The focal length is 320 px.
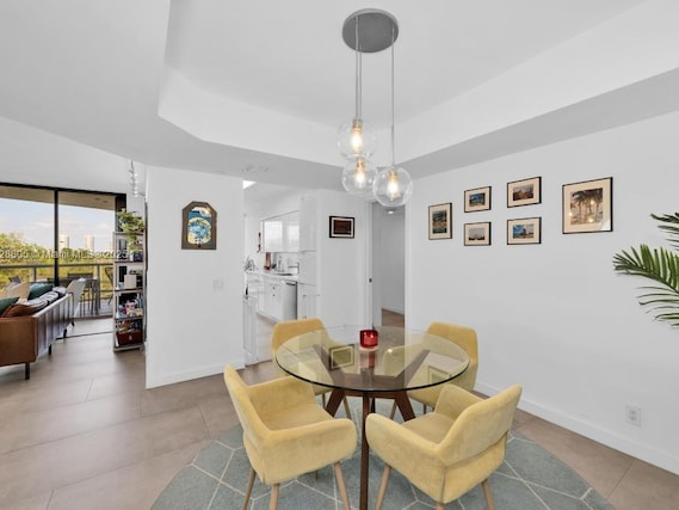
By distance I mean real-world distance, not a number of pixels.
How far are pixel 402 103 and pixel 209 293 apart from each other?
9.24 feet

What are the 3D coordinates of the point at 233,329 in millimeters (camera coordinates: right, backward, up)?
(-1229, -3837, -862)

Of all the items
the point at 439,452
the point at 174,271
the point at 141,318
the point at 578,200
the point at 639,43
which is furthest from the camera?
the point at 141,318

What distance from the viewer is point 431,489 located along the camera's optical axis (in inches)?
51.3

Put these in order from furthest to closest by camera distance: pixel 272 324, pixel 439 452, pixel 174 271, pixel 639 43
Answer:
1. pixel 272 324
2. pixel 174 271
3. pixel 639 43
4. pixel 439 452

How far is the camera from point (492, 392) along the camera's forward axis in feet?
9.92

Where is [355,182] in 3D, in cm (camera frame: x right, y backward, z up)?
(10, -200, 45)

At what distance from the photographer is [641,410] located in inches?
82.2

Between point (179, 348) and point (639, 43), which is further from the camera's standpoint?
point (179, 348)

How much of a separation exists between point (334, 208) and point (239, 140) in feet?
6.84

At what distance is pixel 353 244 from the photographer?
4.83 metres

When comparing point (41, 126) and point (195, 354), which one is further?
point (195, 354)

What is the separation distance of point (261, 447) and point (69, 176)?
6383 mm

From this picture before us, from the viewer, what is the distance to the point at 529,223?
2723 mm

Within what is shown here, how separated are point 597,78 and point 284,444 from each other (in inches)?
98.8

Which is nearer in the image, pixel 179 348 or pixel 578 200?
pixel 578 200

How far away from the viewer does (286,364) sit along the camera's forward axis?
191 centimetres

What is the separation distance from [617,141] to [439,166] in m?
1.43

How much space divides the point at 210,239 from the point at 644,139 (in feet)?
12.8

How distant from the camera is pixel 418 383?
5.33ft

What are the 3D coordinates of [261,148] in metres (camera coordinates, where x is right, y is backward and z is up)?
(-0.68, -2.89, 0.94)

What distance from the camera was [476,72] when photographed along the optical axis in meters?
2.22

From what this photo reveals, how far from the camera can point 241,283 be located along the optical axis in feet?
12.8
